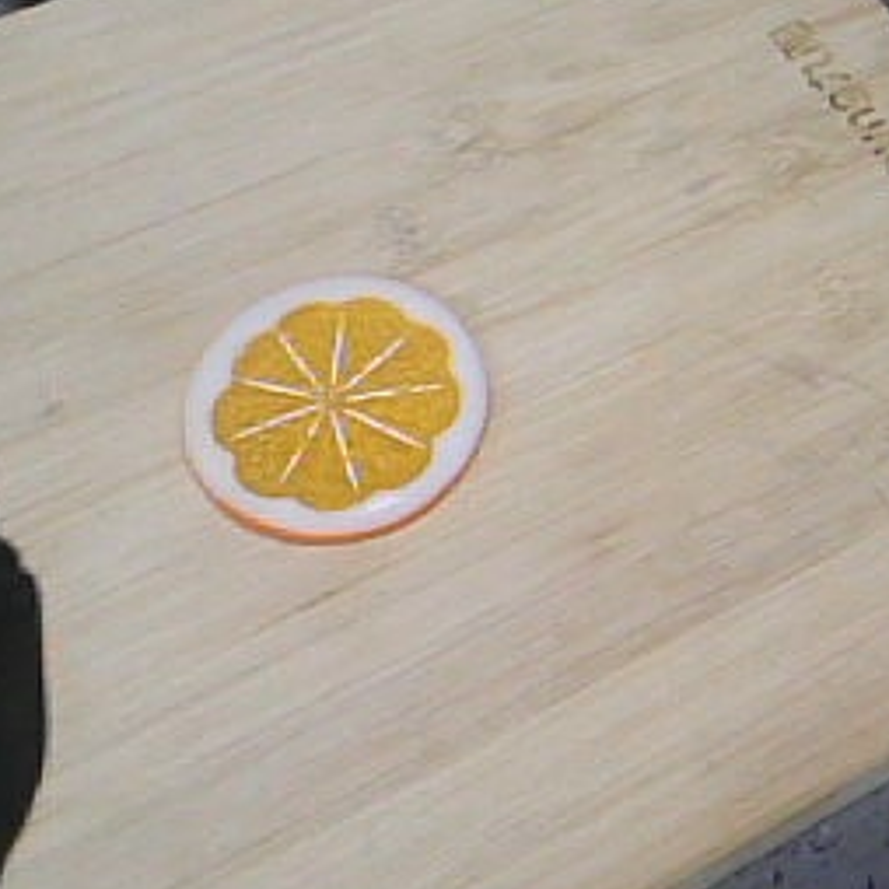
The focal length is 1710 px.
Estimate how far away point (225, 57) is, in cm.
38.3
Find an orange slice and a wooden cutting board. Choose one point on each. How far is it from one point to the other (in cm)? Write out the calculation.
Orange slice: at (337, 404), depth ≈ 32.5 cm
Wooden cutting board: at (848, 435), depth ≈ 32.9 cm
Offset in the image plane ≈ 9.8 cm
Depth offset = 32.9 - 32.5 = 0.4 cm
Distance = √(offset in the image plane² + depth offset²) = √(9.8² + 0.4²) = 9.8 cm
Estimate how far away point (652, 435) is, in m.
0.328
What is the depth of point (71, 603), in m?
0.301
